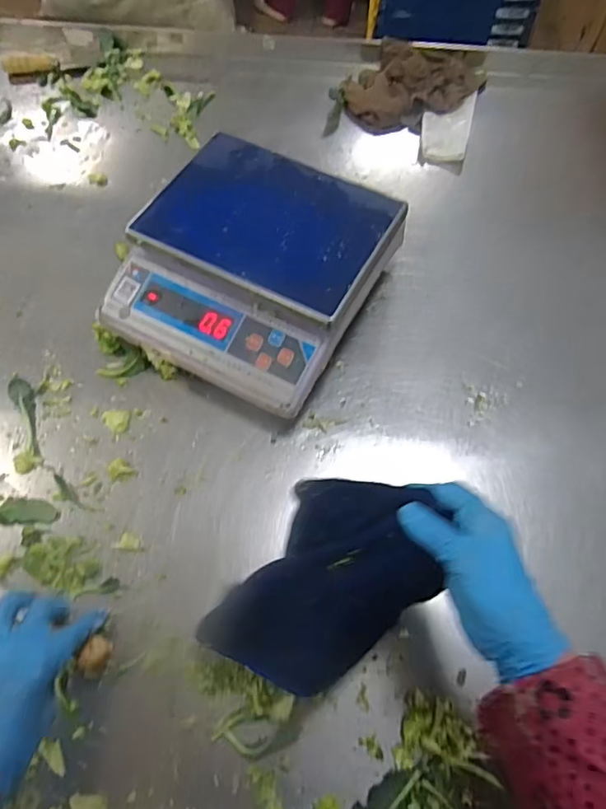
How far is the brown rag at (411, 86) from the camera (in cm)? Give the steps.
Edges: (347, 114), (482, 71)
True size ≈ 24.0 cm
Size in pixels = √((482 - 347)² + (114 - 71)²) = 142 px
Focal length ≈ 530 px
Depth = focal length × true size / size in pixels = 530 × 24.0 / 142 = 89.6 cm
